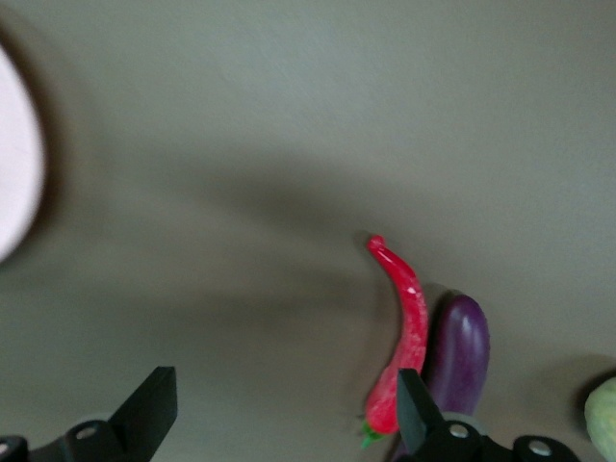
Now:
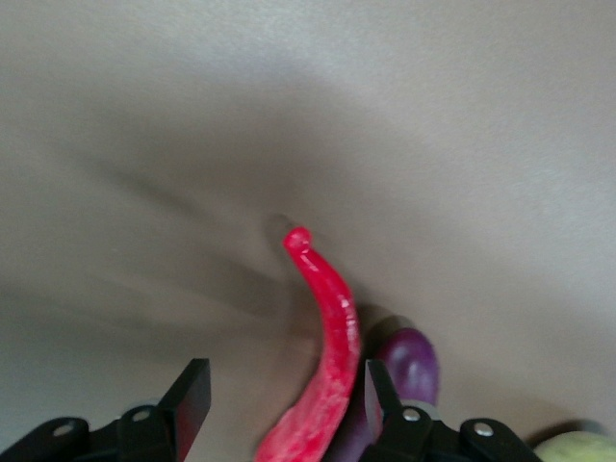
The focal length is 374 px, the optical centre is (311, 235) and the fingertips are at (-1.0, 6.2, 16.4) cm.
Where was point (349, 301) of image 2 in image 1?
[415, 278]
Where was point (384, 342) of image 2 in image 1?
[444, 306]
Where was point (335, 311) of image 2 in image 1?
[406, 285]
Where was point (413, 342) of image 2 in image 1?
[464, 302]
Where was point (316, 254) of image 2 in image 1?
[389, 251]
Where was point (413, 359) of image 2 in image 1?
[465, 313]
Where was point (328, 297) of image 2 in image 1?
[401, 277]
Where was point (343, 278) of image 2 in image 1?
[409, 265]
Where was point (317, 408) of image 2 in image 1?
[405, 356]
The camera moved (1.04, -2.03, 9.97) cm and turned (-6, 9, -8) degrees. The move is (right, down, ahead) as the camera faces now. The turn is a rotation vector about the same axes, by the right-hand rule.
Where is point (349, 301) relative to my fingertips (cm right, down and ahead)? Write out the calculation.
Same point in image 1: (415, 278)
Lens distortion: small
With the camera's turn undone = (415, 278) rotated by (6, -9, 8) degrees = (349, 248)
Parallax in y = 248 - 301 = -53 px
Pixels from centre = 248 - 235 = 13 px
Depth = (focal length · move down - pixels from centre · move ahead) / parallax = (374 · (-2.03) - 13 · 9.97) / (-53) = (-759.22 - 129.61) / (-53) = -888.83 / (-53) = 16.8 cm
Right of the camera = (x - centre x) · depth / focal length = (349 - 311) · 16.8 / 374 = 1.7 cm
Down from the camera = (y - centre y) · depth / focal length = (301 - 235) · 16.8 / 374 = 3.0 cm
Offset = (right, down, depth) - fingertips = (1.7, 3.0, 16.8) - (-1.0, 6.2, 16.4) = (2.7, -3.2, 0.4) cm
Is that point where the fingertips would close? no
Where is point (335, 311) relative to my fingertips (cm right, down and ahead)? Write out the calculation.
Same point in image 1: (406, 285)
Lens distortion: small
With the camera's turn undone = (406, 285) rotated by (6, -9, 8) degrees = (340, 253)
Parallax in y = 253 - 311 = -58 px
Pixels from centre = 253 - 235 = 18 px
Depth = (focal length · move down - pixels from centre · move ahead) / parallax = (374 · (-2.03) - 18 · 9.97) / (-58) = (-759.22 - 179.46) / (-58) = -938.68 / (-58) = 16.2 cm
Right of the camera = (x - centre x) · depth / focal length = (335 - 311) · 16.2 / 374 = 1.0 cm
Down from the camera = (y - centre y) · depth / focal length = (311 - 235) · 16.2 / 374 = 3.3 cm
Offset = (right, down, depth) - fingertips = (1.0, 3.3, 16.2) - (-1.0, 6.2, 16.4) = (2.0, -2.9, -0.2) cm
Is that point where the fingertips would close? no
